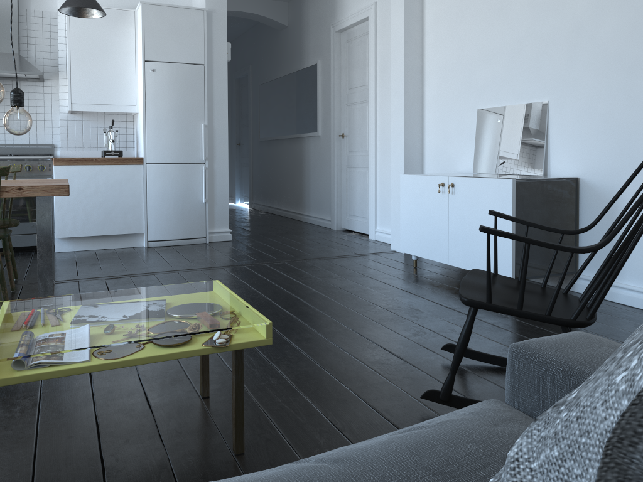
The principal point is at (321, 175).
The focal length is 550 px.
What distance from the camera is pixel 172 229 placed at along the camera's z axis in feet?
17.9

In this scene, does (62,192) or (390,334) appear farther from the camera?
(62,192)

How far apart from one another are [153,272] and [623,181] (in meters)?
3.25

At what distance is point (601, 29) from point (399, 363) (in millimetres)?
2386

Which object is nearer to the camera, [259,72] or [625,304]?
[625,304]

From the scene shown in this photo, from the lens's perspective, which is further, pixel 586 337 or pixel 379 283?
pixel 379 283

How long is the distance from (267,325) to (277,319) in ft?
4.73

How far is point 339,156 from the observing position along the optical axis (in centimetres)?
660

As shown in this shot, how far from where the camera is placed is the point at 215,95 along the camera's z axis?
5.70 meters

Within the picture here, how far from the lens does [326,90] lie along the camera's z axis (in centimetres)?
682

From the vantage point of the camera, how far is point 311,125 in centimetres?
720

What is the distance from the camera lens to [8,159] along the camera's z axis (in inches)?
197

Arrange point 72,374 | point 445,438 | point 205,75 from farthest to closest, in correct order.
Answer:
point 205,75 → point 72,374 → point 445,438

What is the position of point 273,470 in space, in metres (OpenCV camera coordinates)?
(-0.08, 0.49, 0.92)

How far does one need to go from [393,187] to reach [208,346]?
3.77m

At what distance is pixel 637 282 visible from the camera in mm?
3164

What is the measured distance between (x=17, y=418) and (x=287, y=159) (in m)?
6.30

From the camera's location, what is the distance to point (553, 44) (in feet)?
12.0

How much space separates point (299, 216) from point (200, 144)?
2409 millimetres

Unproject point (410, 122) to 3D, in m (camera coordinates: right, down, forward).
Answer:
(0.80, -0.47, 4.96)

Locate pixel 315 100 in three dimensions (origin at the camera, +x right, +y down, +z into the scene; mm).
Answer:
(-76, -953, 7081)

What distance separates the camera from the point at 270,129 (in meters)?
8.61

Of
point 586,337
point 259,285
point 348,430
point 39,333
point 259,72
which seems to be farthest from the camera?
point 259,72
